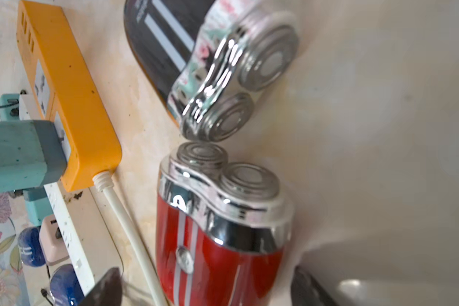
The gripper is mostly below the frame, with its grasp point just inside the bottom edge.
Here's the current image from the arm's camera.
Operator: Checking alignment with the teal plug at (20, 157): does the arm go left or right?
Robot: Left
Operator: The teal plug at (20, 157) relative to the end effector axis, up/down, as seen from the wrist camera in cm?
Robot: 1 cm up
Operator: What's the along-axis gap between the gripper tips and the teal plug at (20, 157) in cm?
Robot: 8 cm
